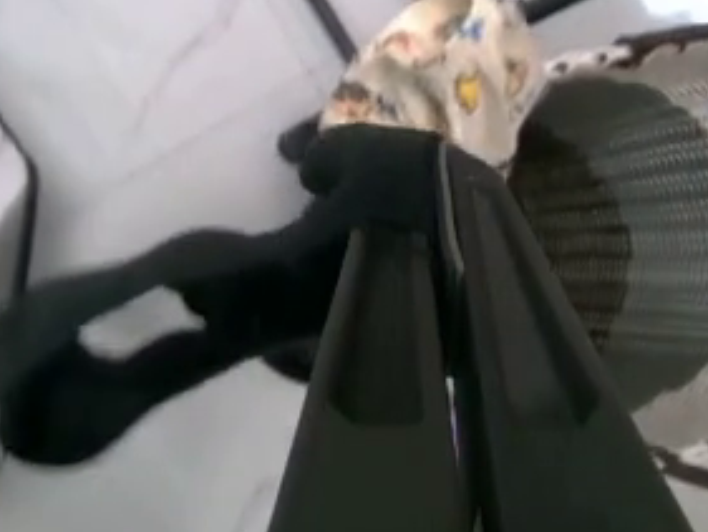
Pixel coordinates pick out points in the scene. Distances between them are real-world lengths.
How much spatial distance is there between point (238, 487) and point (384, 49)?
1.959ft

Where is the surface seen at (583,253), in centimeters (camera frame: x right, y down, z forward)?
(28.6, -1.7, 102.2)

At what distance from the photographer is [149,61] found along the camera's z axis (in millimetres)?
883

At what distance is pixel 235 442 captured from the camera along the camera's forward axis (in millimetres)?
930

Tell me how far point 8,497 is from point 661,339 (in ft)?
2.304

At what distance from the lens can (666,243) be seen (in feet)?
3.086

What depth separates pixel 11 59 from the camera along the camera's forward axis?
2.698ft

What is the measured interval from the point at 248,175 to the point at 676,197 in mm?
481

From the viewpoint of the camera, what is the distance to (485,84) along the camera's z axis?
45.7cm

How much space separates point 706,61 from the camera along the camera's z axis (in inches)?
25.02

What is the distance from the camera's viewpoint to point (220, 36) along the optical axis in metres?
0.918

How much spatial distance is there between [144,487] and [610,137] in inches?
24.57

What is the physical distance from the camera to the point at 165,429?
35.19 inches

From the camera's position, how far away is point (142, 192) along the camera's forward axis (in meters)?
0.883

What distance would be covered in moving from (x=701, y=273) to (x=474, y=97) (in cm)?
56.3

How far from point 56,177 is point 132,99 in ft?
0.381

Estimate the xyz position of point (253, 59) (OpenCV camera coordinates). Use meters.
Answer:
(-0.117, -0.242, 0.935)

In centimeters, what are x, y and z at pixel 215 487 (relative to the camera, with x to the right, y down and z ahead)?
(-15.2, 24.1, 92.0)
